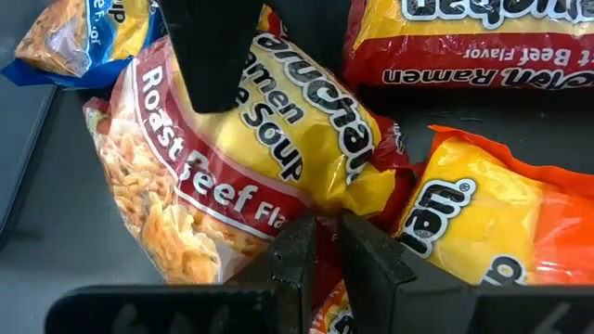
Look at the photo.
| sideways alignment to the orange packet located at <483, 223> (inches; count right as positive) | 1.8 |
